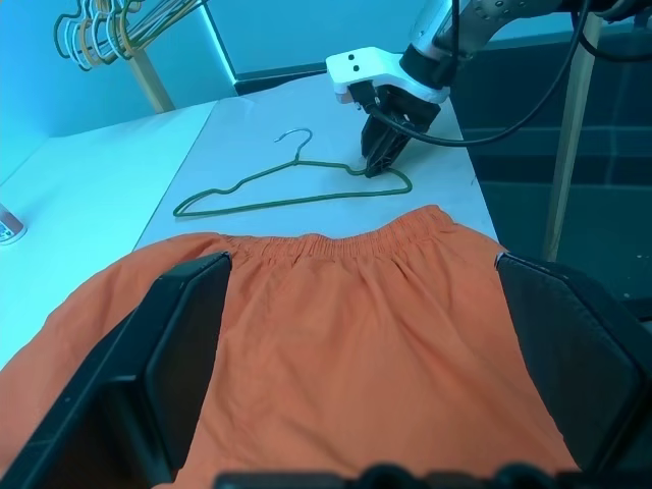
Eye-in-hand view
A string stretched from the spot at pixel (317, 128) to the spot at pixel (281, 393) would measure 15.4 inches.
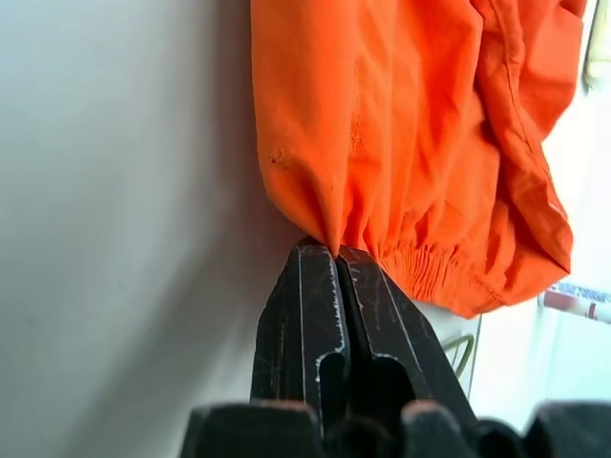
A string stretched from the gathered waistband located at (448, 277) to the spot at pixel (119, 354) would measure 5.3 inches.
